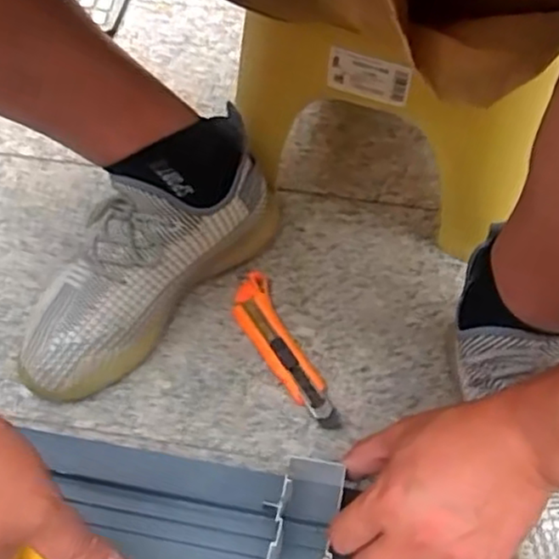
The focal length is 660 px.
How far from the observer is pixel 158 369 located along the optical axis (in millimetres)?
594

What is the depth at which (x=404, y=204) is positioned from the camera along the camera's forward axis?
0.700 metres

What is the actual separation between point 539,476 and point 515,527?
35mm

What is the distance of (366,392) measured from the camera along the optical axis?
0.577 m

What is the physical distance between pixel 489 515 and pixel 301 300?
0.304 m

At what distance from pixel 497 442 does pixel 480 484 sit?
26 millimetres

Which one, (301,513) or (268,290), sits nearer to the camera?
(301,513)

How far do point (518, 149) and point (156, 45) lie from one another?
513 mm

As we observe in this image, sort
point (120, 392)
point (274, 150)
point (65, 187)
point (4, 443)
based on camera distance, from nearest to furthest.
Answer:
point (4, 443)
point (120, 392)
point (274, 150)
point (65, 187)

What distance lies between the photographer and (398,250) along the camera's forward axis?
66.7 cm

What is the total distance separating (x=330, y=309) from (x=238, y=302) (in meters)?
0.087

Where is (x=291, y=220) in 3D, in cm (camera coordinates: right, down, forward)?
(1.3, -5.9, 69.4)

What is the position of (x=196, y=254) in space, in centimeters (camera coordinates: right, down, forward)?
(-7.1, -2.0, 57.9)

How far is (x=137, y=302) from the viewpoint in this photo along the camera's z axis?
1.845ft

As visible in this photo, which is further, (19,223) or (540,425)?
(19,223)

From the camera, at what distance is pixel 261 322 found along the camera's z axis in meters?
0.607

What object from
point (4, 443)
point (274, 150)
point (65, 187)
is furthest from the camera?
point (65, 187)

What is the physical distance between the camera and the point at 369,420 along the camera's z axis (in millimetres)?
560

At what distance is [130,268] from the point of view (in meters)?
0.558

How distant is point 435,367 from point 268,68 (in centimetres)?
30.6

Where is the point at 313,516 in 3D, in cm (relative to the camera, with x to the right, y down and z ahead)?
(2.4, 17.1, 46.2)

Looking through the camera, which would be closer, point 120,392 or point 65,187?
point 120,392

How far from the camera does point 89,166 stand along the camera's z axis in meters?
0.746
